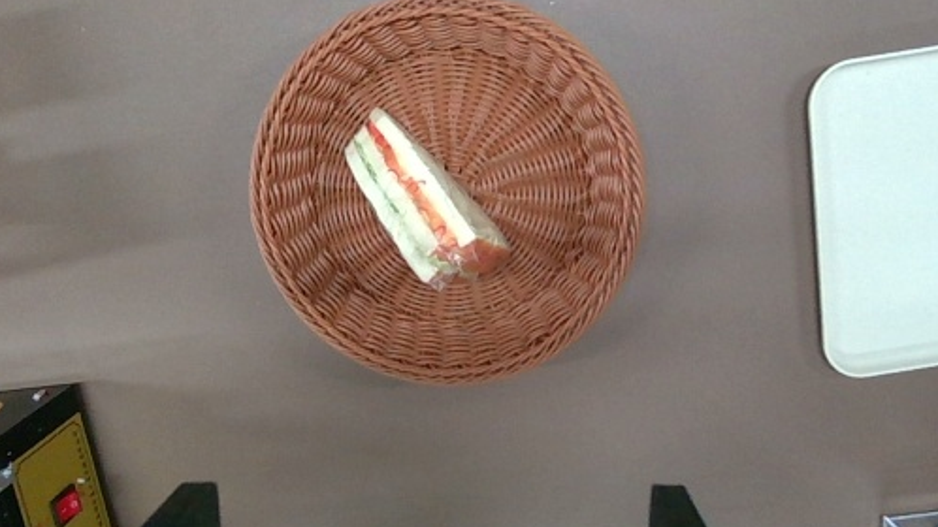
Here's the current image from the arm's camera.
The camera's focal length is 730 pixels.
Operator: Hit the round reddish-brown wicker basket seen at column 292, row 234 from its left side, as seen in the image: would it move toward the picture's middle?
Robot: Yes
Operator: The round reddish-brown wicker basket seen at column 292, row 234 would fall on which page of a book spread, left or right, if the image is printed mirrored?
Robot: Right
